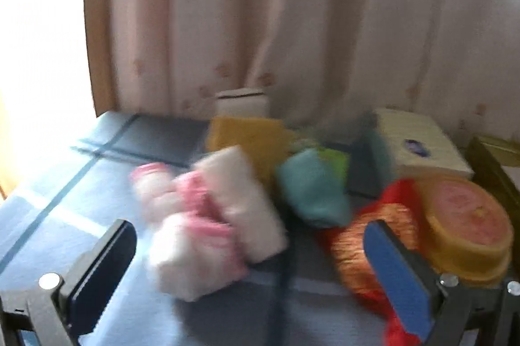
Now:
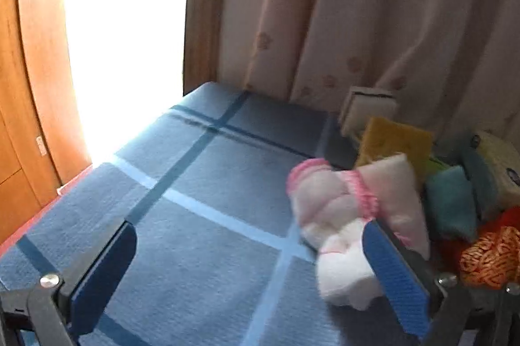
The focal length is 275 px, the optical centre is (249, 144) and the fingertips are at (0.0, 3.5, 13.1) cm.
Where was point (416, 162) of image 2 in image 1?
[256, 152]
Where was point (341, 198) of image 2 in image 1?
[165, 195]
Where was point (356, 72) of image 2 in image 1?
[226, 77]
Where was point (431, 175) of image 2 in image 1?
[280, 163]
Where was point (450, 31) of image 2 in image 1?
[309, 15]
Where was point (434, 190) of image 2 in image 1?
[286, 177]
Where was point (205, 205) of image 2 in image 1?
[81, 217]
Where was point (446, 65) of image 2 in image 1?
[317, 49]
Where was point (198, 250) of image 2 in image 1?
[68, 253]
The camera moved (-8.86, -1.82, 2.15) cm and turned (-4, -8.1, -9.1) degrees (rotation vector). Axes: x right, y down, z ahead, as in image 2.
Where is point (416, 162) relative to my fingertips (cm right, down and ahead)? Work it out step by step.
In image 1: (256, 152)
Lens distortion: too large to triangulate
Depth by eye ≈ 18.1 cm
Right of the camera ≈ 12.7 cm
Down from the camera ≈ 1.4 cm
From the fingertips = (right, down, depth) - fingertips = (12.7, 1.4, 18.1) - (0.0, 3.5, 13.1) = (12.7, -2.1, 5.0) cm
If I closed now, would that point be between the fingertips? no
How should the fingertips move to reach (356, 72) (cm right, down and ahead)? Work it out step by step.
In image 1: (226, 77)
Lens distortion: too large to triangulate
Depth by eye ≈ 28.7 cm
Right of the camera ≈ 12.1 cm
Down from the camera ≈ -8.2 cm
From the fingertips = (right, down, depth) - fingertips = (12.1, -8.2, 28.7) - (0.0, 3.5, 13.1) = (12.1, -11.7, 15.6) cm
If I closed now, would that point be between the fingertips? no
